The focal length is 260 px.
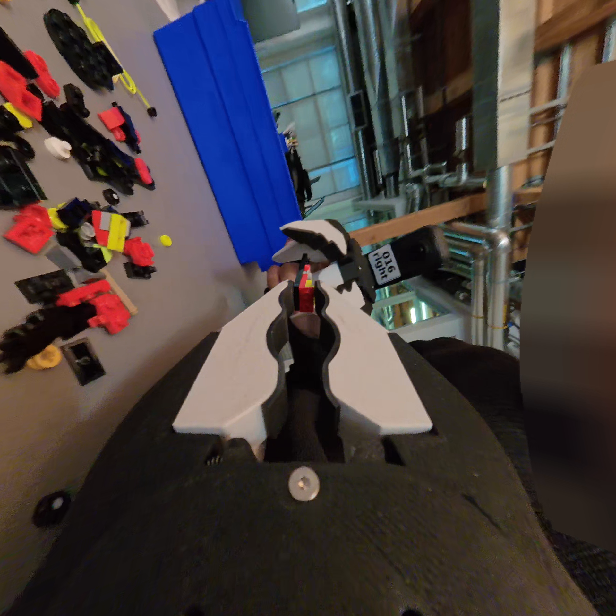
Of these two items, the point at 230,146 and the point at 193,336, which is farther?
the point at 230,146

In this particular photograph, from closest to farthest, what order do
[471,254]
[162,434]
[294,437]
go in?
[162,434] < [294,437] < [471,254]

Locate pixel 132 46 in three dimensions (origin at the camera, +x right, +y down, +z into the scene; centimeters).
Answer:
(-15.3, -22.8, 22.5)

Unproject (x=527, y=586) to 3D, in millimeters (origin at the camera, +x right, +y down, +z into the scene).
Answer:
(33, 42, 39)

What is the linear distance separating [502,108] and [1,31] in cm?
301.0

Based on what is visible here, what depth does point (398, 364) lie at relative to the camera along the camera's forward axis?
82 millimetres

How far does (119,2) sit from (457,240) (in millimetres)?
3354

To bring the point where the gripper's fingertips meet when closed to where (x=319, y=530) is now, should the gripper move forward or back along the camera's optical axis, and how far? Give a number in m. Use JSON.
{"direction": "back", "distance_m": 0.108}

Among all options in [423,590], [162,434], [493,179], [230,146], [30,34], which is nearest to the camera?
[423,590]

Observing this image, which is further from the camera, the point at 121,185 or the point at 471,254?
the point at 471,254

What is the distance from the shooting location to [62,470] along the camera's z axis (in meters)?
0.081

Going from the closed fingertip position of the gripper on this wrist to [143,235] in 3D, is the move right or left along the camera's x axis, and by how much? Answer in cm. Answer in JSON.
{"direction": "left", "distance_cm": 10.2}

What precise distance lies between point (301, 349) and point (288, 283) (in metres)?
0.273

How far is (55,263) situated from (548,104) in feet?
11.043

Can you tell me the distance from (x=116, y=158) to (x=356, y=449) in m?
0.187

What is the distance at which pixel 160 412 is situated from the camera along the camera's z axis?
0.221ft

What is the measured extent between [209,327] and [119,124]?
0.143 m

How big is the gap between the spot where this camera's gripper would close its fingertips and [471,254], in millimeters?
3072

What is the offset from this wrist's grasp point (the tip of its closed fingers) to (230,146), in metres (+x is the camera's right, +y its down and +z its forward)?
(-0.096, -0.185, 0.167)

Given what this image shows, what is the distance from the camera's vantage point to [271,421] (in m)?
0.071

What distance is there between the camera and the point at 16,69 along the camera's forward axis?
10.0 centimetres

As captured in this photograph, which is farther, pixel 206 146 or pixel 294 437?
pixel 206 146

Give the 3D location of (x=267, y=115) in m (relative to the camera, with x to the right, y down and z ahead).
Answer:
(-0.047, -0.227, 0.304)

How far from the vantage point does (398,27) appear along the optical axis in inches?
142.37

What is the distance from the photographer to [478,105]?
7.389 feet

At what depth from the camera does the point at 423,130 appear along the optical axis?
12.652ft

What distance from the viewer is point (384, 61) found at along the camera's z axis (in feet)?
13.913
